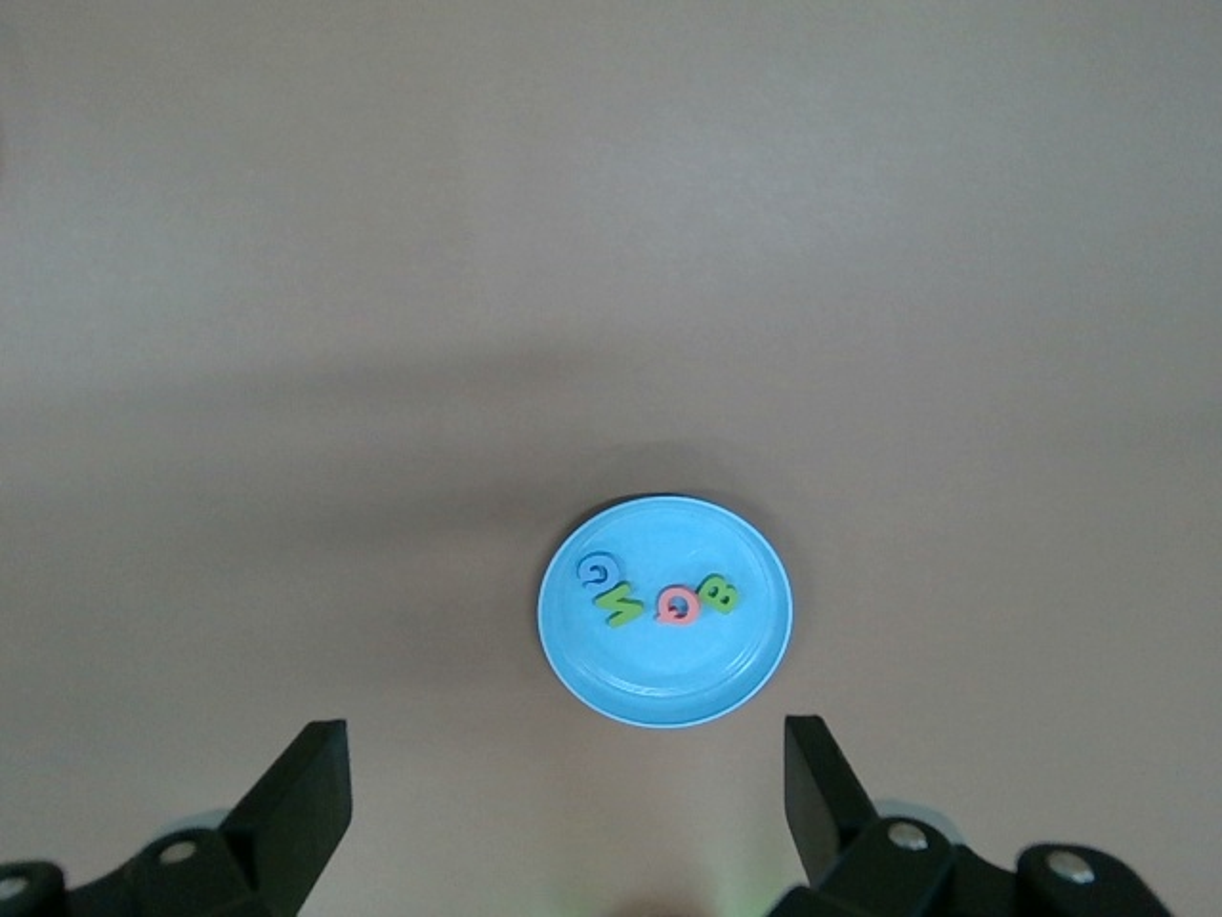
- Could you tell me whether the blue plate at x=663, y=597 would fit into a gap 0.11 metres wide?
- No
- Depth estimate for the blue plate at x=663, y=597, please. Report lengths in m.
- 0.590 metres
